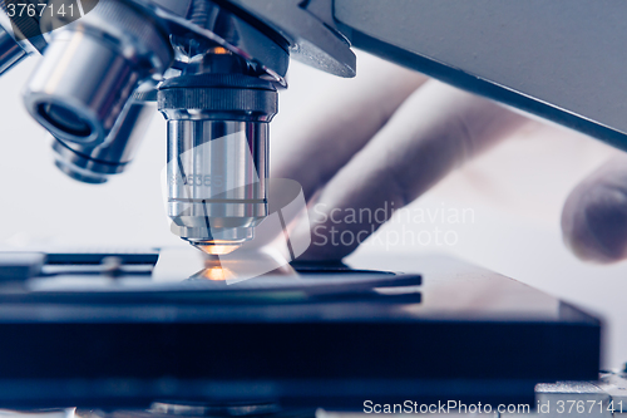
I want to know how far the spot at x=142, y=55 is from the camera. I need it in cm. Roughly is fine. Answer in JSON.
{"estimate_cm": 17}

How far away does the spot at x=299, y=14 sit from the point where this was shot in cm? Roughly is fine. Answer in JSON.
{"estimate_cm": 18}

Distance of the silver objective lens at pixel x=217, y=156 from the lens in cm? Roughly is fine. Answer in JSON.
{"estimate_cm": 19}

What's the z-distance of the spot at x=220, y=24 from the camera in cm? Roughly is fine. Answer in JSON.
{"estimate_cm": 17}

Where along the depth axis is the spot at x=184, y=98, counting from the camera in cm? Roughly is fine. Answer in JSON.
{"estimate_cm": 19}

